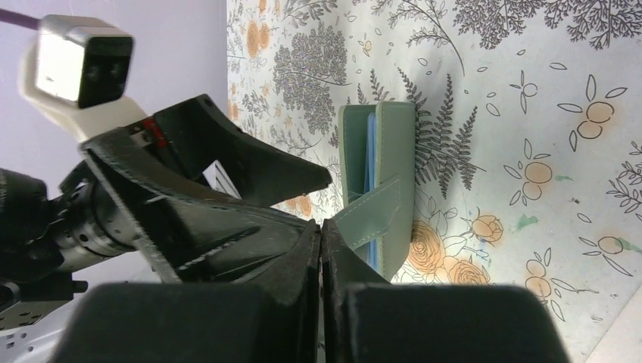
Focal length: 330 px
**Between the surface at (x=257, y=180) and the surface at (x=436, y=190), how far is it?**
They're about 5.2 inches apart.

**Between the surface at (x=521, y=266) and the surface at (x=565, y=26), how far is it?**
They're about 4.7 inches apart.

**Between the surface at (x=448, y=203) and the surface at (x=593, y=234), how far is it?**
They're about 3.1 inches apart.

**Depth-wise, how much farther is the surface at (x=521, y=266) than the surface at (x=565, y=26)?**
1.3 inches.

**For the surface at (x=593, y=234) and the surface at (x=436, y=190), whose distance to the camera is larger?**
It would be the surface at (x=436, y=190).

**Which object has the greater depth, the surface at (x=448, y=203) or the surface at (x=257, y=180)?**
The surface at (x=257, y=180), it's more distant.

